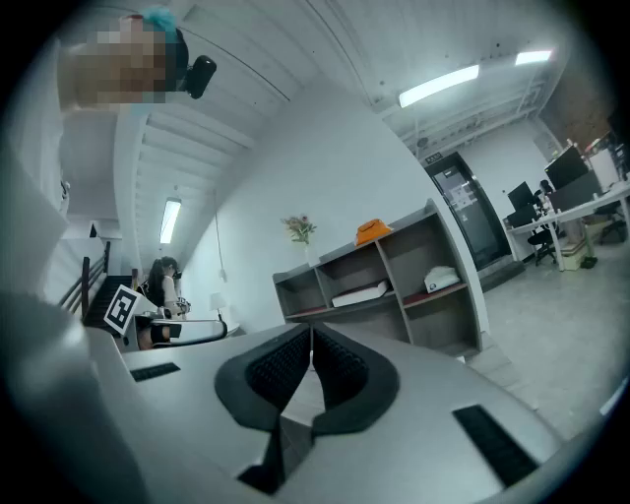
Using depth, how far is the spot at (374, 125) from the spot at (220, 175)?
217.4 cm

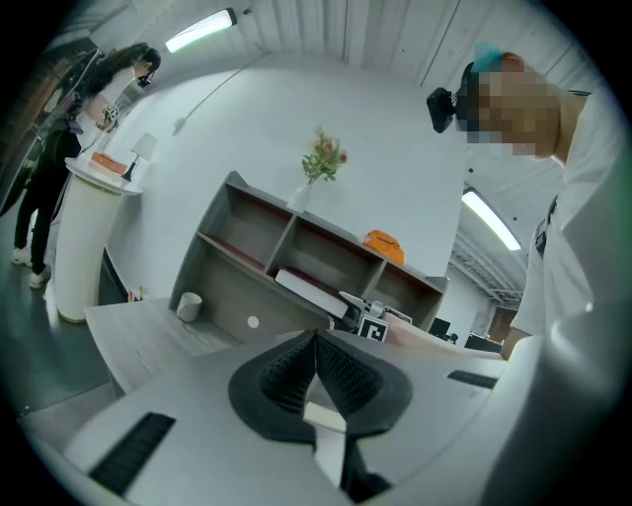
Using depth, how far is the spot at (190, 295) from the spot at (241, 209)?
43.6 cm

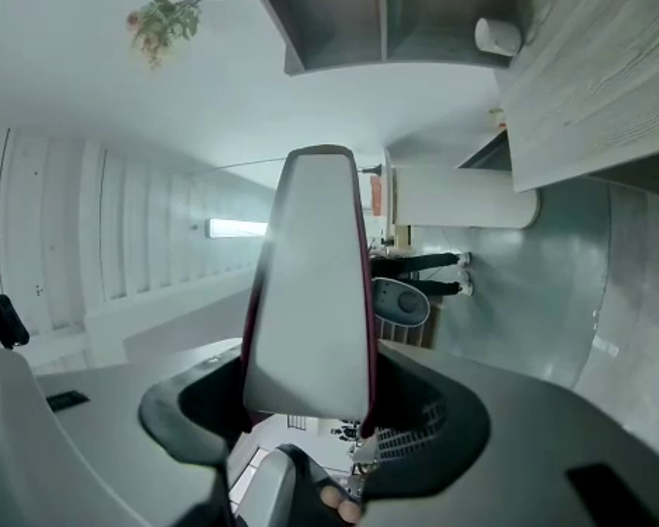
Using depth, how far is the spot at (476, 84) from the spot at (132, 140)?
198.1 cm

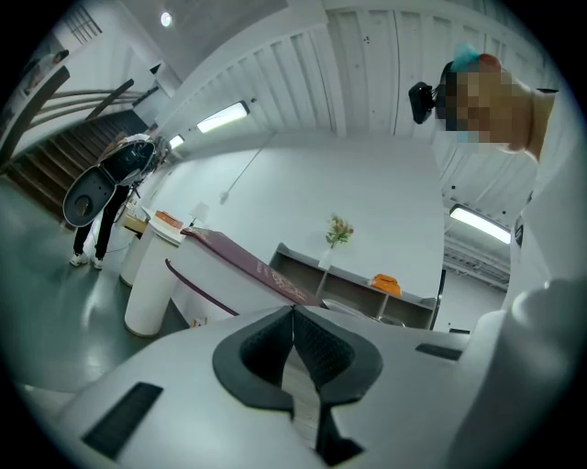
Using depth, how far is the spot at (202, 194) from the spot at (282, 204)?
146.1 cm

